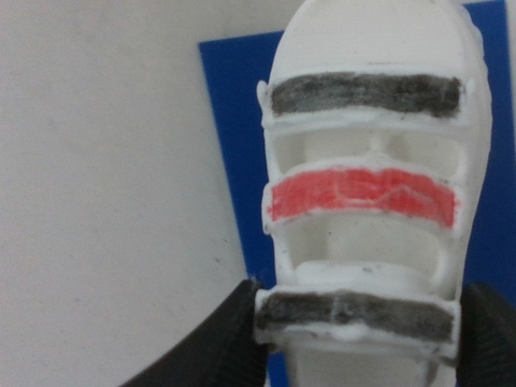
Query: gripper-frame offset to the shoe at (367, 129)?
[1] 0 inches right; 2 inches up; 0 inches back
[2] 0 inches right; 2 inches down; 0 inches back
Result: [1] 0 inches right; 2 inches up; 0 inches back
